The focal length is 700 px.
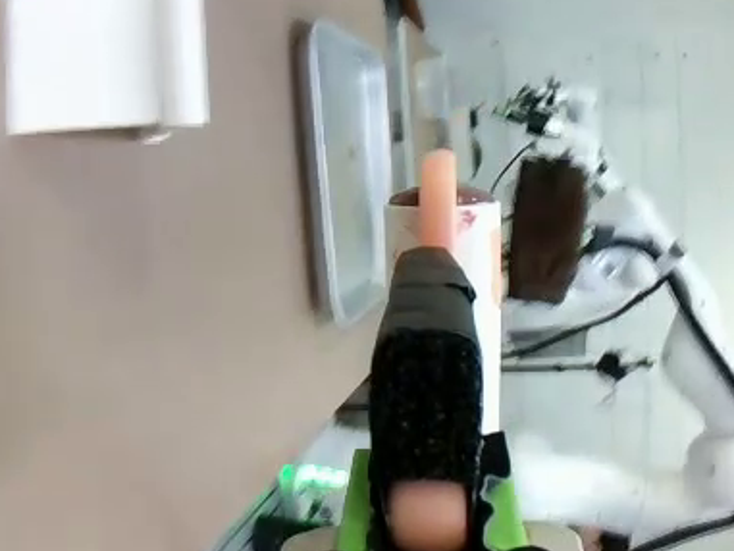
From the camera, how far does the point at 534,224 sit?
2.427ft

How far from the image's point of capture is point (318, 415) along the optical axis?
793mm

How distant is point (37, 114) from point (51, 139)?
2.9cm

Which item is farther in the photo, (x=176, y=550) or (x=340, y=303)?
(x=340, y=303)

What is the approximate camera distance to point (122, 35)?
1.186ft

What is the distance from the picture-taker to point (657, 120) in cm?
343.4

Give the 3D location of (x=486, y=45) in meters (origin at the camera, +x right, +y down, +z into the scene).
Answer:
(0.657, -1.266, 3.669)

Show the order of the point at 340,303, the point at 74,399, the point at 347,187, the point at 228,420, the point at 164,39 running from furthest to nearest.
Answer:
the point at 347,187
the point at 340,303
the point at 228,420
the point at 74,399
the point at 164,39

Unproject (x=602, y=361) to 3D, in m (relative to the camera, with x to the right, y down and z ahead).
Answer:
(0.867, 0.320, 2.471)

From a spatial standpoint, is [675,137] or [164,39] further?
[675,137]

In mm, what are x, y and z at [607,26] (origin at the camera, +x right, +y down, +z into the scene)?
(1297, -1341, 3449)

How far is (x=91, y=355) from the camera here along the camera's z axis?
413 mm

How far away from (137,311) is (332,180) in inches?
16.91

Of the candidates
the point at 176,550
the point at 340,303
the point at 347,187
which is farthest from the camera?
the point at 347,187

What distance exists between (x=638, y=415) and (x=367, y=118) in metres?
3.041

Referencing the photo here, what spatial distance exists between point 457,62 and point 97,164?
139.85 inches

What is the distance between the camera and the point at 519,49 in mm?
3615

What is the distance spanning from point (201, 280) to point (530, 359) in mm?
2110

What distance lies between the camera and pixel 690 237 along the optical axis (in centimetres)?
345.0

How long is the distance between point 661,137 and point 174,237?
346.3cm

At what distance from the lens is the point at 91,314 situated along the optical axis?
16.29 inches

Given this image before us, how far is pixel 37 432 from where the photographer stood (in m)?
0.360

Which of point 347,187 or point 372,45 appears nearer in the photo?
point 347,187
